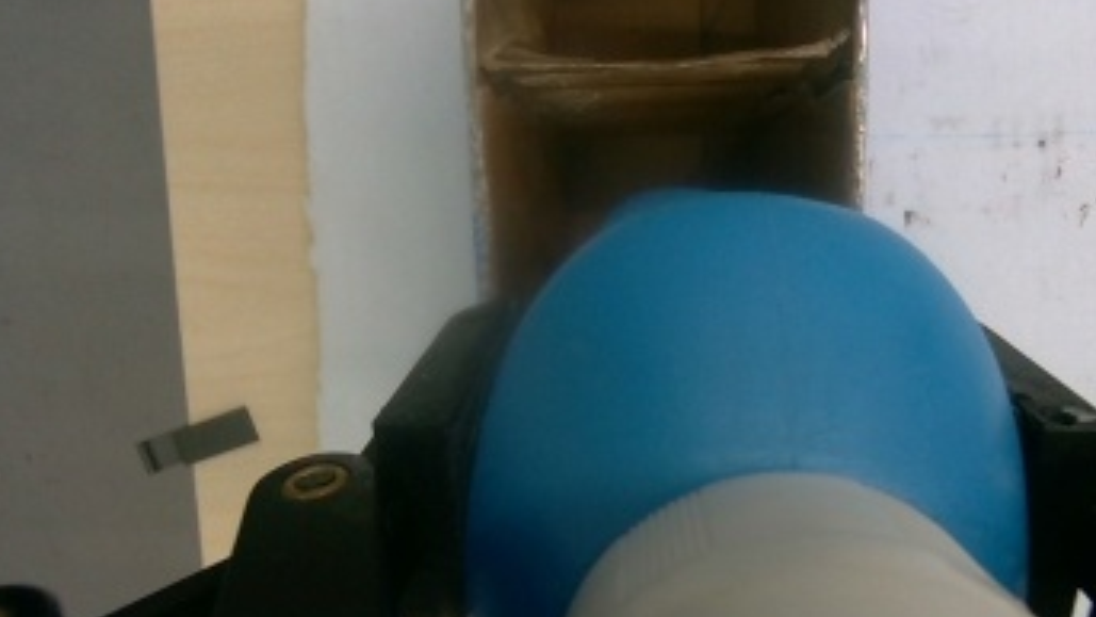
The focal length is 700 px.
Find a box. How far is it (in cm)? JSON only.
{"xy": [666, 30], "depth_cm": 33.8}
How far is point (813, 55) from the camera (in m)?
0.18
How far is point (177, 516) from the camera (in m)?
1.05
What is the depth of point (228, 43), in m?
0.36
